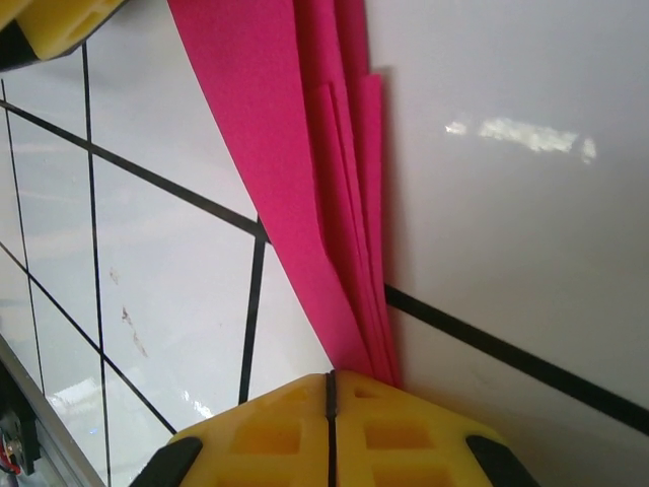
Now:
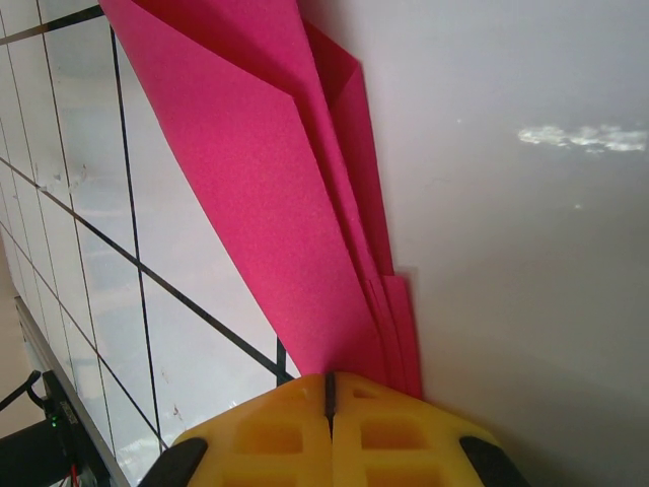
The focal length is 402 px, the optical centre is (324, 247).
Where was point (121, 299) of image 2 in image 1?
[62, 198]
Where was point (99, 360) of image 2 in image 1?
[30, 281]
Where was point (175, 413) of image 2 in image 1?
[124, 317]
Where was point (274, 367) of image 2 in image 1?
[251, 229]
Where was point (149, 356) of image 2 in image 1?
[95, 259]
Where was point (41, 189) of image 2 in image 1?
out of view
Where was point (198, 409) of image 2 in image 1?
[152, 306]
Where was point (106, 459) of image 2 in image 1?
[32, 397]
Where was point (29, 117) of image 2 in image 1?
out of view
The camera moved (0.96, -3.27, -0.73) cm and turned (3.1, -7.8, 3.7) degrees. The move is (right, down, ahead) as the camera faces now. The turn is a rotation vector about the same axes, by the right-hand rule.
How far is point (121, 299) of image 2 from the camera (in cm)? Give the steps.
In image 1: (62, 198)
Lens distortion: small
Without the rotation = (62, 198) rotated by (-3.1, 7.8, -3.7) degrees = (133, 237)
Disparity in y = 237 - 299 = -62 px
Pixels from centre = 237 - 247 = -10 px
Depth = (focal length * move down - pixels from centre * move ahead) / disparity = (402 * (-3.27) - (-10) * (-0.73)) / (-62) = (-1314.54 - 7.3) / (-62) = -1321.84 / (-62) = 21.3 cm
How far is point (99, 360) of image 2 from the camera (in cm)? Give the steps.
In image 1: (30, 281)
Lens distortion: small
Without the rotation = (30, 281) rotated by (-3.1, 7.8, -3.7) degrees = (108, 315)
Disparity in y = 315 - 360 = -45 px
Pixels from centre = 315 - 247 = 68 px
Depth = (focal length * move down - pixels from centre * move ahead) / disparity = (402 * (-3.27) - 68 * (-0.73)) / (-45) = (-1314.54 - (-49.64)) / (-45) = -1264.9 / (-45) = 28.1 cm
